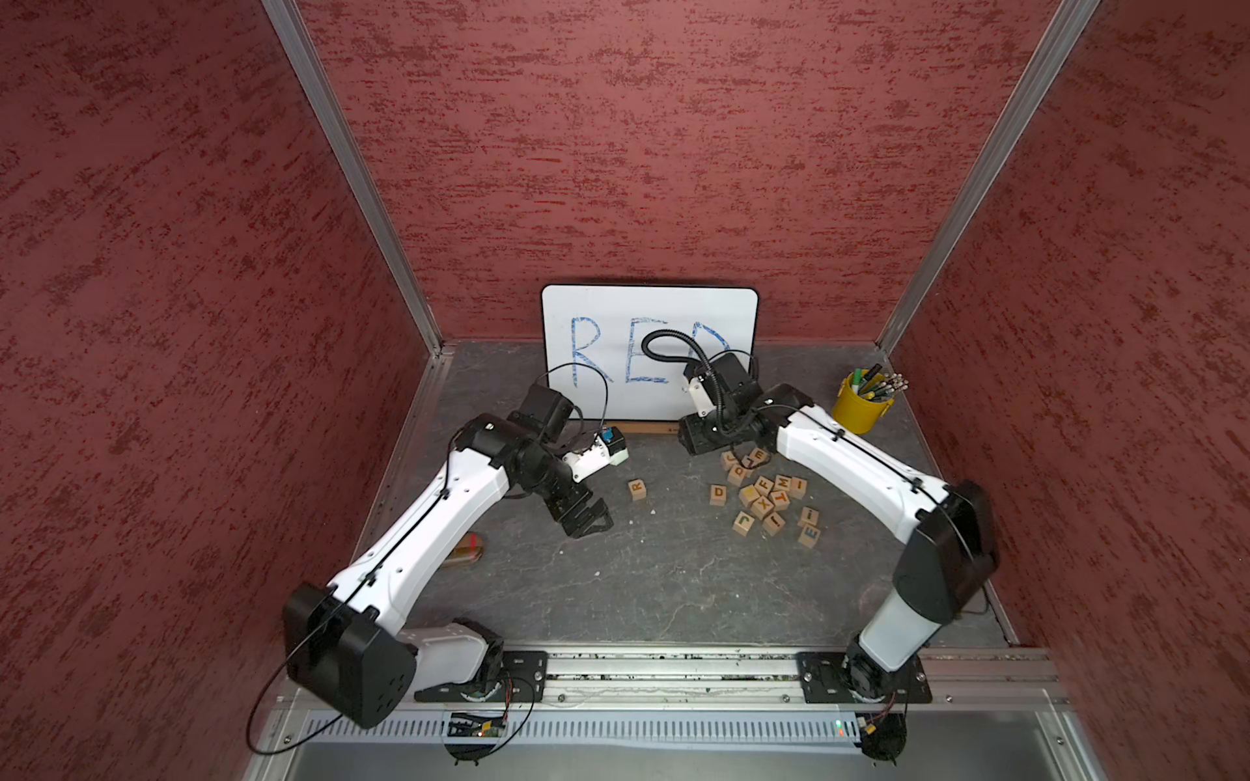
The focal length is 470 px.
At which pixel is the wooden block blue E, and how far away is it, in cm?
(808, 535), 88.6 cm
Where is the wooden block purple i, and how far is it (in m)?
(774, 522), 0.901 m
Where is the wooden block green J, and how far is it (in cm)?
(743, 520), 90.1 cm
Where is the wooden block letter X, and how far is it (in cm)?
(761, 507), 91.5 cm
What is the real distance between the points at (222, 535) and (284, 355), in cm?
27.5
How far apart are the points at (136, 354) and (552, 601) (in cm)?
65.9
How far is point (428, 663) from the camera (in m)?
0.52
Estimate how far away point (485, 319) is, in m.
1.22
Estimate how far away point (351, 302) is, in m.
0.91
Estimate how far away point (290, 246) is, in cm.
75.8
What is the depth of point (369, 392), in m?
0.99
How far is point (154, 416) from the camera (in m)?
0.54
